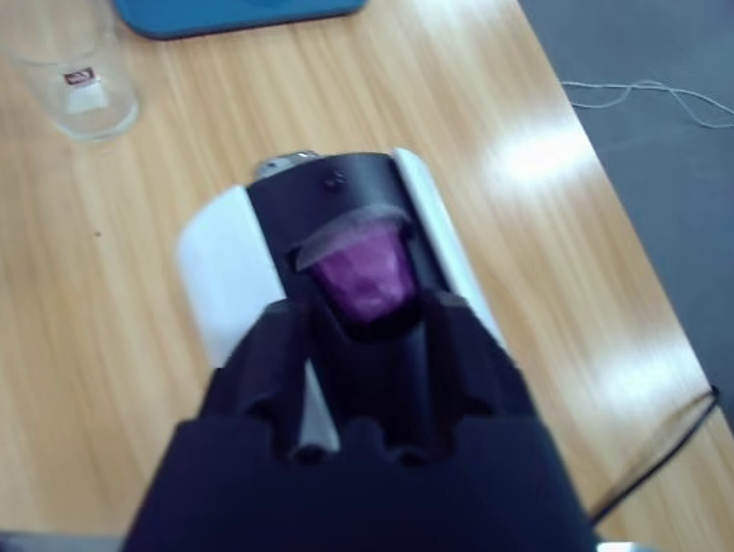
[INFO] farther from camera (the point at <3, 178> vs the purple capsule near <367, 273>): point at <3, 178>
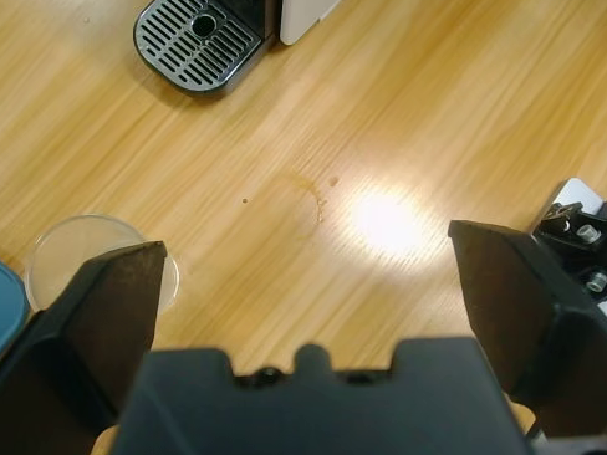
[INFO] farther from camera (the point at <350, 277> vs the point at <539, 390>): point at <350, 277>
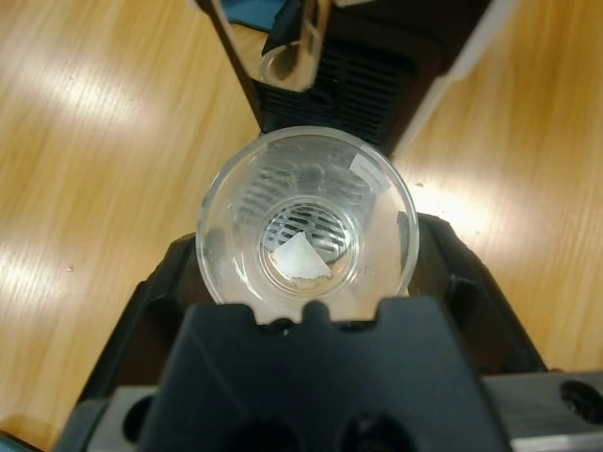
[INFO] farther from camera (the point at <119, 375> vs the point at <529, 59>): point at <529, 59>
